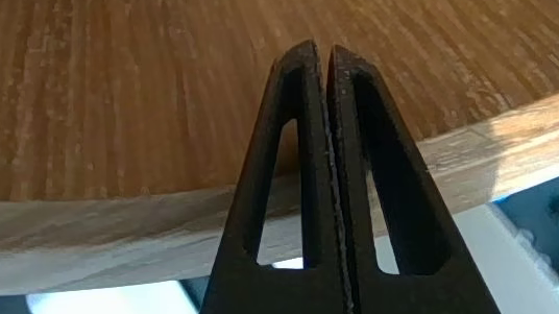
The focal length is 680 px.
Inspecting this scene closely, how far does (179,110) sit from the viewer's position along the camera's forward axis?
5.39 inches

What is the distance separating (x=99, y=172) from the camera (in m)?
0.121

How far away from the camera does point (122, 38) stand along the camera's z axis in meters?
0.156

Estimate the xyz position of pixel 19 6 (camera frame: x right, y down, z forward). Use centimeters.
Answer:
(-6.2, -3.6, 15.8)

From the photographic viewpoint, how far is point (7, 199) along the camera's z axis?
113 mm

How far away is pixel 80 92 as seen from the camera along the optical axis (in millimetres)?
139

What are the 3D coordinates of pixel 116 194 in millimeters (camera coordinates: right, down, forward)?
(-28, 6, 117)

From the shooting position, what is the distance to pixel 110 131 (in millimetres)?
131

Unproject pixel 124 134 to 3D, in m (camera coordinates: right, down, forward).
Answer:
(-0.030, -0.005, 0.130)

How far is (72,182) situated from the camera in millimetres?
119

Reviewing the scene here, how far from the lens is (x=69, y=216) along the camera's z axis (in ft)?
0.379

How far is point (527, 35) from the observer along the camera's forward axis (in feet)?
0.447

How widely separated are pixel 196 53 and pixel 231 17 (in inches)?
0.63
